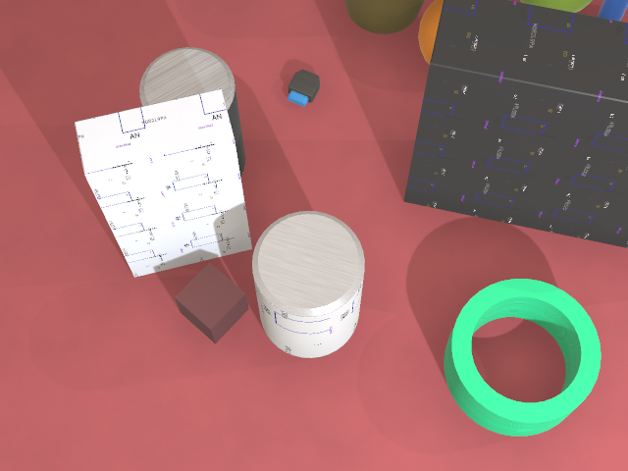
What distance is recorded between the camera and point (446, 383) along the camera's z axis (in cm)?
76.0

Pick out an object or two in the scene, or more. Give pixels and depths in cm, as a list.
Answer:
- plug (303, 87): 84.0 cm

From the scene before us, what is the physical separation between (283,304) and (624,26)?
0.272m

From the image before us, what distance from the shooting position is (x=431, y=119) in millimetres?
684

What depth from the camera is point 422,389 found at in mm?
759

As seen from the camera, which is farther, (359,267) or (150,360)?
(150,360)

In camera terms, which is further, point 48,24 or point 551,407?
point 48,24

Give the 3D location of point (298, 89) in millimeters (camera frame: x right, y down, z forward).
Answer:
(-12, -118, 839)

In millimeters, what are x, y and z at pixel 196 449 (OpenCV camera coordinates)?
(-84, 153, 743)

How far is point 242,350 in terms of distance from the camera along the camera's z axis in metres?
0.770

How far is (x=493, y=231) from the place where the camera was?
80.5 cm

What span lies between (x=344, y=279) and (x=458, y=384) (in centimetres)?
12.0

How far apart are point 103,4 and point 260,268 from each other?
0.333 m

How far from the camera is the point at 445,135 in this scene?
700 mm

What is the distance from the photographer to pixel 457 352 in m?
0.719

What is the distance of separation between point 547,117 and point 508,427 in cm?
22.0

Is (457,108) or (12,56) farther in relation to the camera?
(12,56)

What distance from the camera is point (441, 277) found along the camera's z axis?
2.595ft
